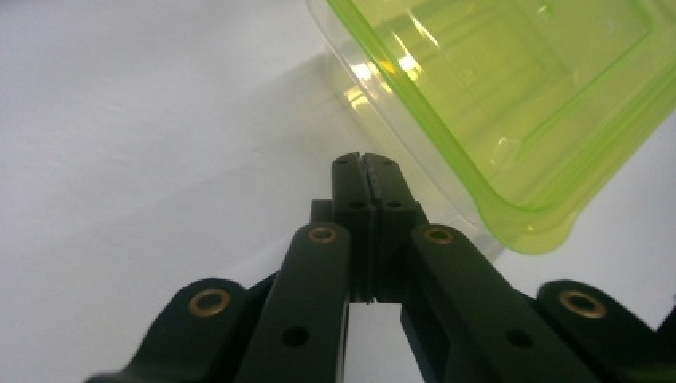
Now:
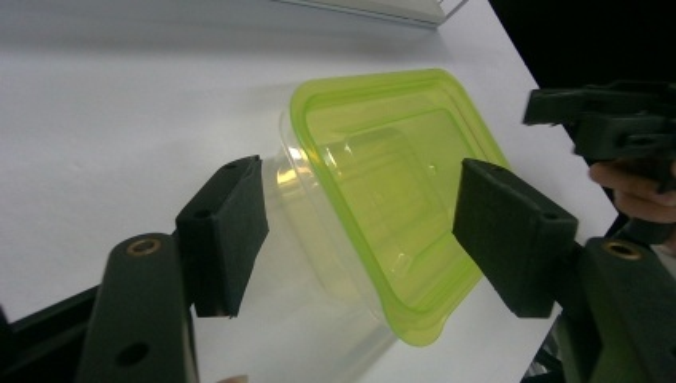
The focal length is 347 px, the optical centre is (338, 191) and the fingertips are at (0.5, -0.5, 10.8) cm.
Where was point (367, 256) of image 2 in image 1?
[455, 154]
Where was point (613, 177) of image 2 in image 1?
out of view
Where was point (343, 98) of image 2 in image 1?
out of view
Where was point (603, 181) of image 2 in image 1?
out of view
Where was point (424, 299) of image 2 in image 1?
[542, 192]
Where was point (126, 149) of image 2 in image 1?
[162, 77]
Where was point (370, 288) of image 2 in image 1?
[462, 190]
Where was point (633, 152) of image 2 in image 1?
out of view
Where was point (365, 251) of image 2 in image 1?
[452, 148]
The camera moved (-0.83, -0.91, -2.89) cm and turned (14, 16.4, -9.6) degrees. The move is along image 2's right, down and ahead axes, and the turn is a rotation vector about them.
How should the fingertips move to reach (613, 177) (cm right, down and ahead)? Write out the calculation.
Same point in image 1: out of view, so can't triangulate
Depth ≈ 25.3 cm
Right of the camera ≈ 20.3 cm
Down from the camera ≈ -1.0 cm
Offset = (right, down, depth) - fingertips = (20.3, -1.0, 25.3) - (0.5, -0.5, 10.8) = (19.8, -0.5, 14.5) cm
Between the fingers? no
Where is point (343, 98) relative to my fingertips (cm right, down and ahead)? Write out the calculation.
Same point in image 1: out of view, so can't triangulate
Depth ≈ 16.1 cm
Right of the camera = (x - centre x) · depth / focal length = (343 - 338) · 16.1 / 347 = 0.2 cm
Down from the camera = (y - centre y) · depth / focal length = (98 - 191) · 16.1 / 347 = -4.3 cm
Offset = (right, down, depth) - fingertips = (0.2, -4.3, 16.1) - (0.5, -0.5, 10.8) = (-0.3, -3.8, 5.3) cm
Between the fingers? no
